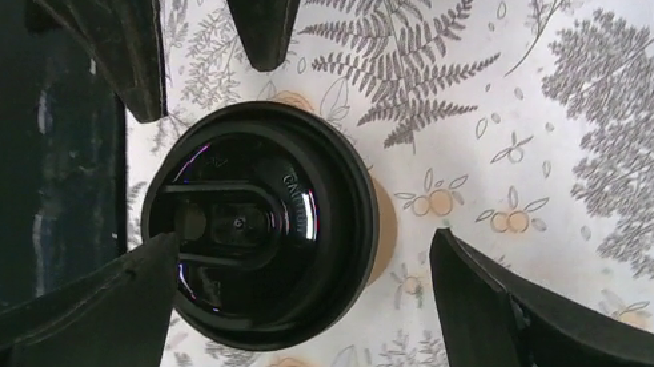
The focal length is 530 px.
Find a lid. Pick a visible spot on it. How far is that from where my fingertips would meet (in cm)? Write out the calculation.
Where the fingertips would meet: at (304, 246), depth ≈ 14.9 cm
Lid: at (263, 192), depth ≈ 17.2 cm
Ahead = object depth − fingertip depth = 17.2 − 14.9 = 2.3 cm
Right of the fingertips ≈ -1.4 cm
Down from the fingertips ≈ -1.5 cm
Straight-line distance = √(ahead² + right² + down²) = √(2.3² + (-1.4)² + (-1.5)²) = 3.1 cm
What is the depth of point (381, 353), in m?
0.26
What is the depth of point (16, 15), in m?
0.41
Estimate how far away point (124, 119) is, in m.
0.35
